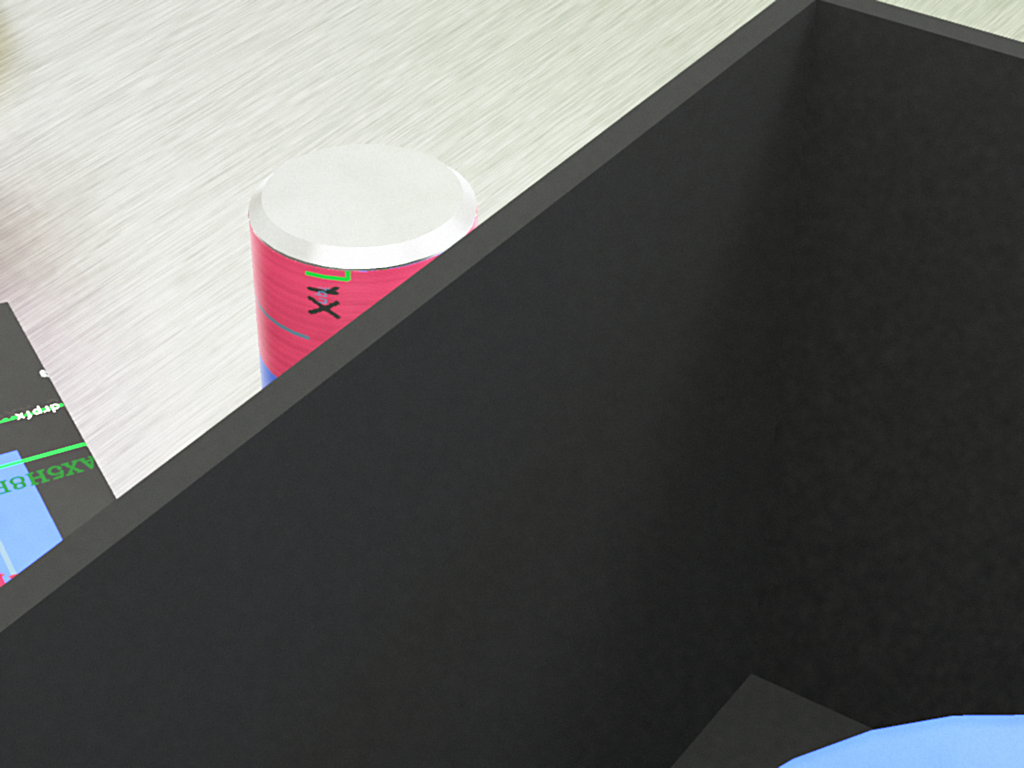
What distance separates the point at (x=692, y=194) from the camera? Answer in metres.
0.492m
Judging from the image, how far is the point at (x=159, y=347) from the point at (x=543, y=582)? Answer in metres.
0.317m
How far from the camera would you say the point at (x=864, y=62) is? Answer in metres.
0.514m
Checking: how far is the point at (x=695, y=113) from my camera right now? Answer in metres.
0.479m
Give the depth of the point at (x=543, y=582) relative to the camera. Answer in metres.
0.496m
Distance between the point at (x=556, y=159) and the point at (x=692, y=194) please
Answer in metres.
0.398m
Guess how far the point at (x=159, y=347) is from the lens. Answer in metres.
0.778m
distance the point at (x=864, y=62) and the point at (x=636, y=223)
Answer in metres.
0.080m
